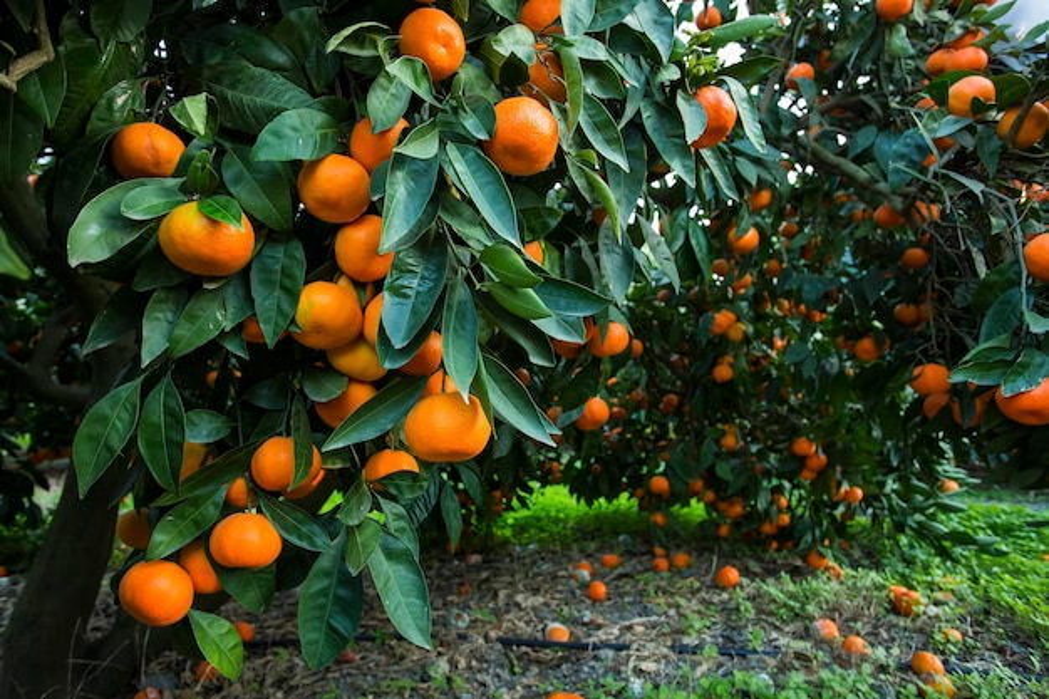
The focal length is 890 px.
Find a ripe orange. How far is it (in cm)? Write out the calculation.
Location: (205, 242)
Endpoints: (158, 228), (252, 253)
Span in pixels = sqrt((252 - 158)**2 + (253 - 228)**2) = 97 px
Physical span ~ 6.3 cm
Distance from the camera = focal length * physical span / span in pixels = 890 * 6.3 / 97 = 57.8 cm
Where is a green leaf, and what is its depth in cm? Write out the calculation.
Location: (329, 605)
Endpoints: (317, 667), (341, 533)
Span in pixels = sqrt((341 - 317)**2 + (667 - 533)**2) = 136 px
Physical span ~ 9.4 cm
Distance from the camera = focal length * physical span / span in pixels = 890 * 9.4 / 136 = 61.5 cm
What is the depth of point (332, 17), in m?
0.697
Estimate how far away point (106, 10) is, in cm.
61.0
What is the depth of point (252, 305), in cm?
61.7
